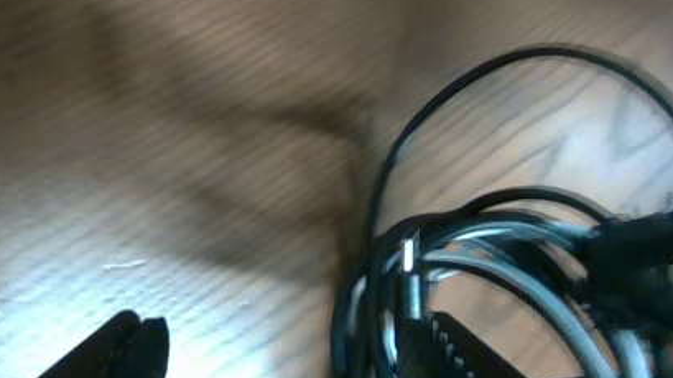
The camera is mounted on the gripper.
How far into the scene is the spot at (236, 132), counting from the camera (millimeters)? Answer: 189 mm
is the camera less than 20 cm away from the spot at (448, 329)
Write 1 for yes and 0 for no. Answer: 1
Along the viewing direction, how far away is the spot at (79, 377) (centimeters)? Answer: 7 cm
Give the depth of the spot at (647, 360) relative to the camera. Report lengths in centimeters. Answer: 15 cm
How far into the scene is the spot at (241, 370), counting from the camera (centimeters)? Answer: 20 cm
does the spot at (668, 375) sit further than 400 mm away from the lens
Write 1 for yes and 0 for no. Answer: 0
